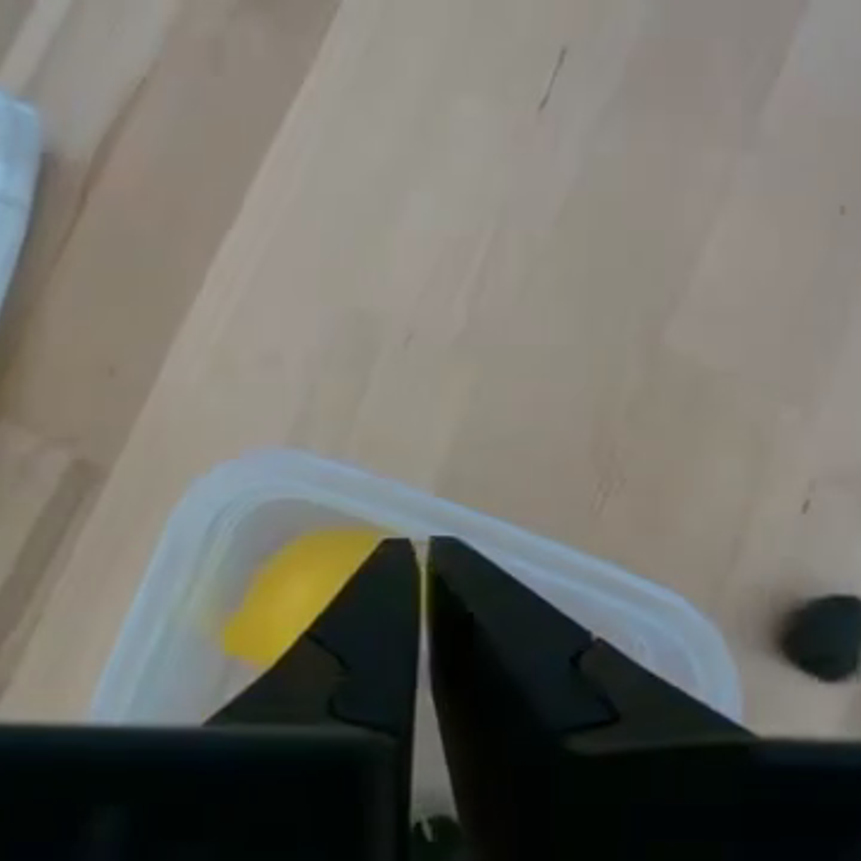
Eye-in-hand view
1. distance left right from fingers to the yellow lemon seen at (302, 577), in cm?
1.7 centimeters left
2. Along the approach direction, how far is the yellow lemon seen at (302, 577) past the fingertips?
(A) 8.2 centimeters
(B) 5.3 centimeters
(C) 3.5 centimeters
(A) 8.2 centimeters
